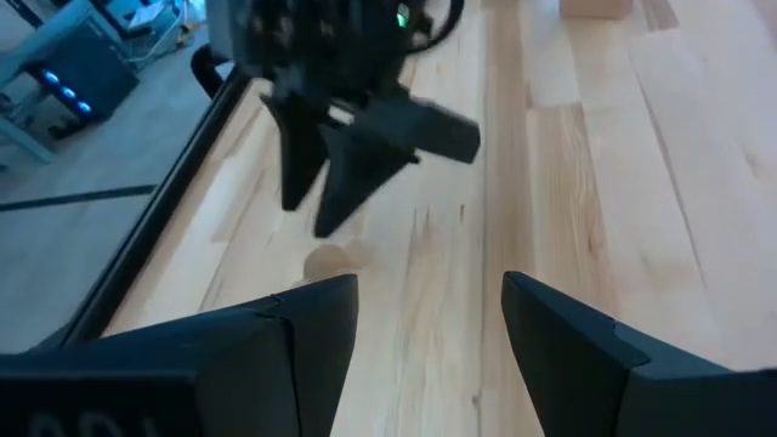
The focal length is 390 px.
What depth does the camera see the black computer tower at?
That's 277.1 cm.
